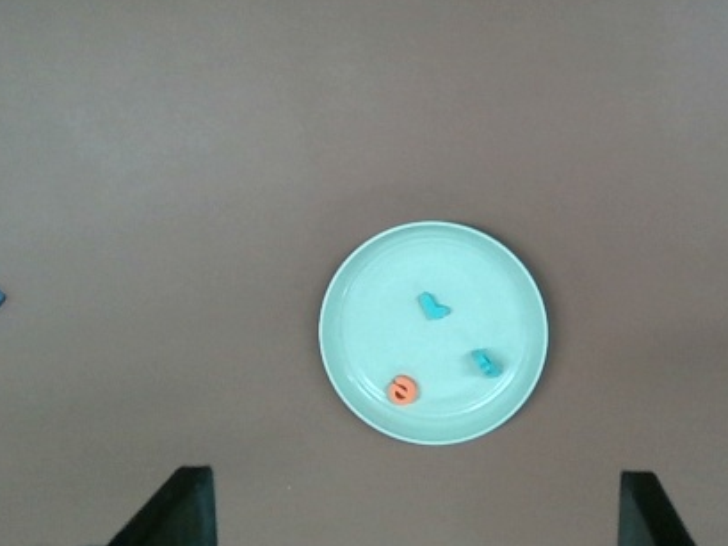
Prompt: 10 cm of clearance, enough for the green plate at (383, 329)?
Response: No

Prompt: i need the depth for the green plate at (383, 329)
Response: Roughly 61.7 cm

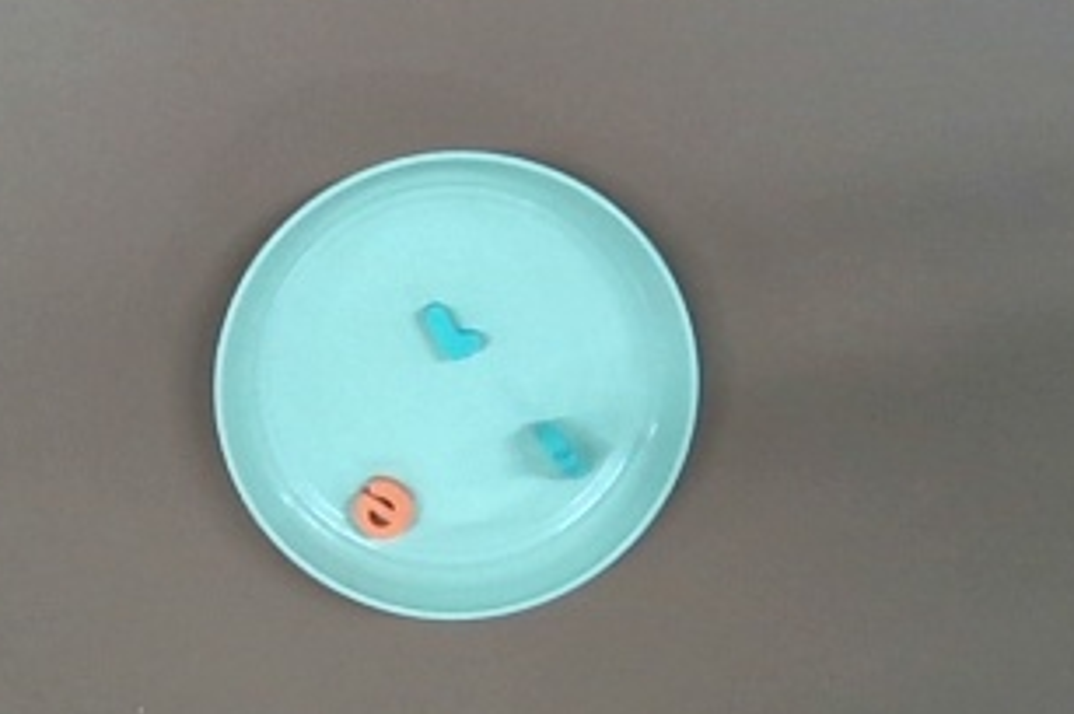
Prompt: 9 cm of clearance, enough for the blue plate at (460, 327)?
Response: No

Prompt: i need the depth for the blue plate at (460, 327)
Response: Roughly 57.0 cm

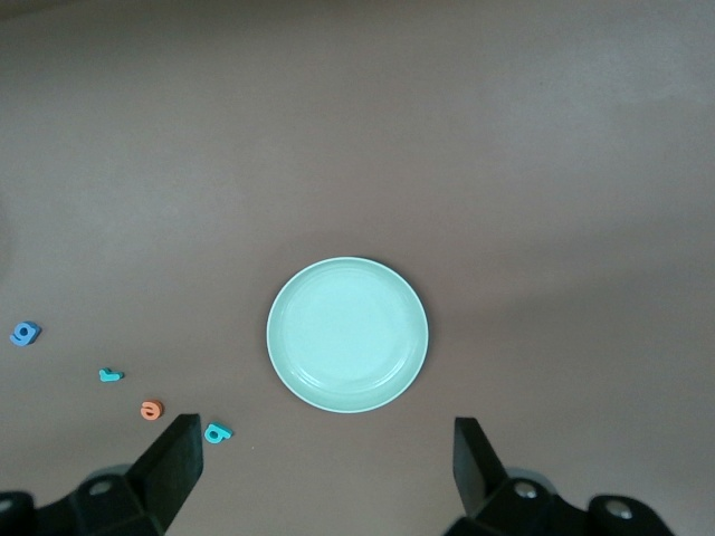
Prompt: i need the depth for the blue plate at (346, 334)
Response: Roughly 55.1 cm

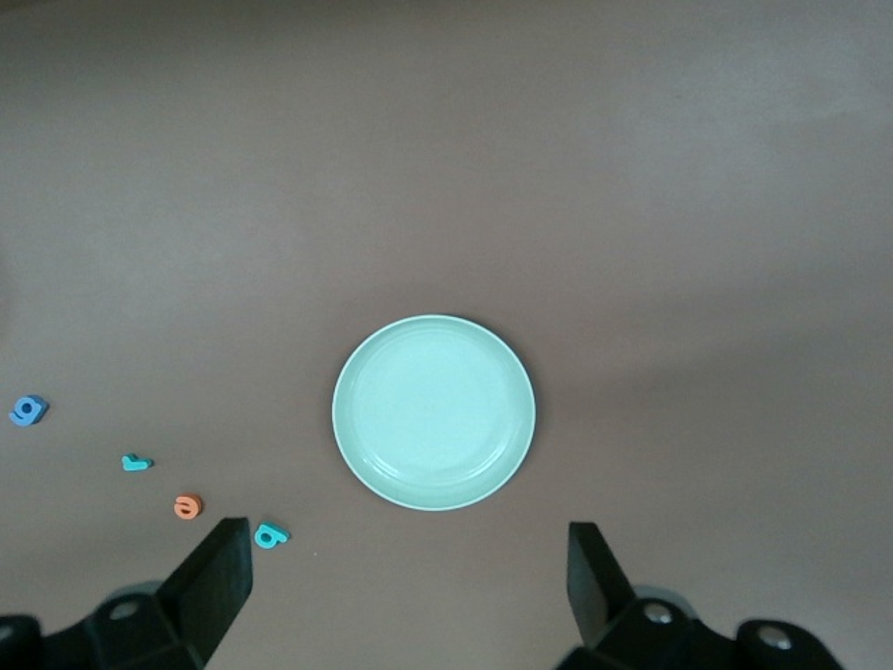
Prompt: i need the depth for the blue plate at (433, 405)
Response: Roughly 54.7 cm

